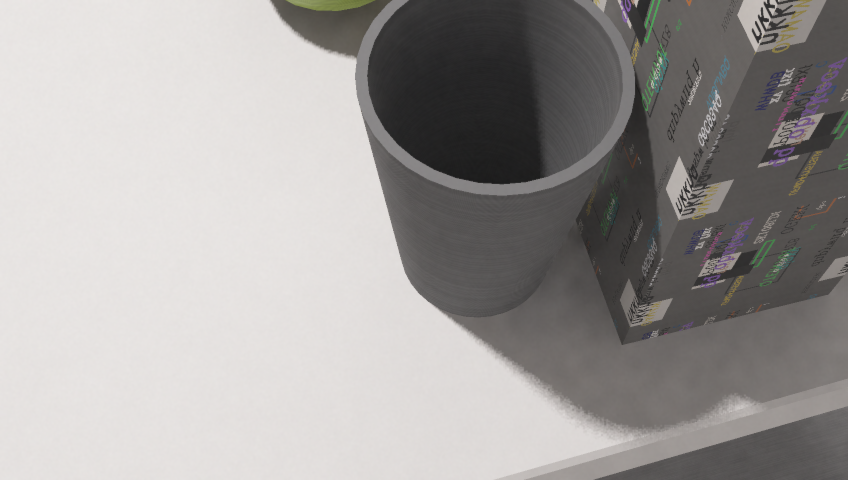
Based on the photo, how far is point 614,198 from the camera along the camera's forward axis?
0.309 m

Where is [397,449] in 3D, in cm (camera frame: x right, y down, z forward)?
(-0.8, 6.2, 31.9)

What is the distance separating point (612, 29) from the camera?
0.273 metres

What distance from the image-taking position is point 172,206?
0.356m

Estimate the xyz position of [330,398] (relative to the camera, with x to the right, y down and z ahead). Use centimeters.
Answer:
(-2.8, 4.8, 32.6)

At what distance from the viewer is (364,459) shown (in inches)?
12.49

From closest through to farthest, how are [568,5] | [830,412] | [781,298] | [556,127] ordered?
[568,5] < [556,127] < [781,298] < [830,412]

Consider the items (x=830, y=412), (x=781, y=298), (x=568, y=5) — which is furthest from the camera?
(x=830, y=412)

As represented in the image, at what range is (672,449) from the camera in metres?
0.338

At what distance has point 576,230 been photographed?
35.3 centimetres

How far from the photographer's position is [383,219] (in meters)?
0.354

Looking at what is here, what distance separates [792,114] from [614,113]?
0.049m

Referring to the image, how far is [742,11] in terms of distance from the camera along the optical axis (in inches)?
8.12

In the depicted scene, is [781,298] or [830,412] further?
[830,412]

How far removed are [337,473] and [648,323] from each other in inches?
4.01

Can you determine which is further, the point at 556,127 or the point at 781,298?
the point at 781,298

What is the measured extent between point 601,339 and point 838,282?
0.080m

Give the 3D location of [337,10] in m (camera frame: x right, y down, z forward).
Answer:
(-0.030, -0.080, 0.378)

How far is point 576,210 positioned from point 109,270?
0.503ft

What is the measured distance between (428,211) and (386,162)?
1.7cm

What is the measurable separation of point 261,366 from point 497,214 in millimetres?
106

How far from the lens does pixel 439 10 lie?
0.287 m
